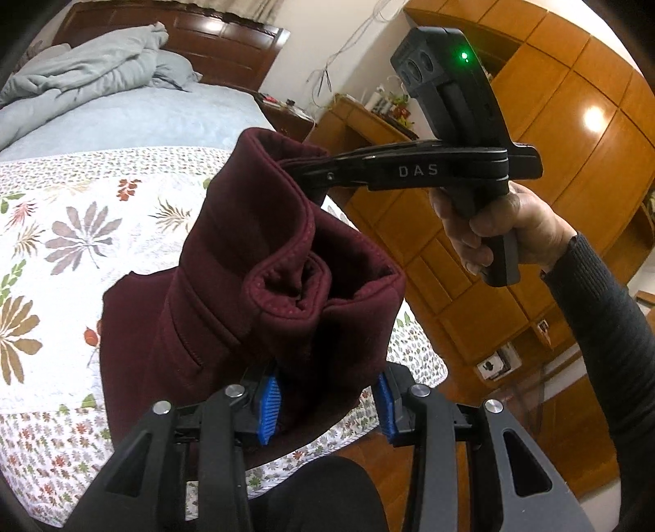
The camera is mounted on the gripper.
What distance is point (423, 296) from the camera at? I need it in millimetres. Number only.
1437
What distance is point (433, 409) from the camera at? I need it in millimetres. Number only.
63
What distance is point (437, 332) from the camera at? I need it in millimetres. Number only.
1395
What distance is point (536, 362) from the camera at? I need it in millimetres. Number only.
1067
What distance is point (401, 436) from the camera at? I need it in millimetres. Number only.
62
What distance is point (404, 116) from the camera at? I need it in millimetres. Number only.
2059
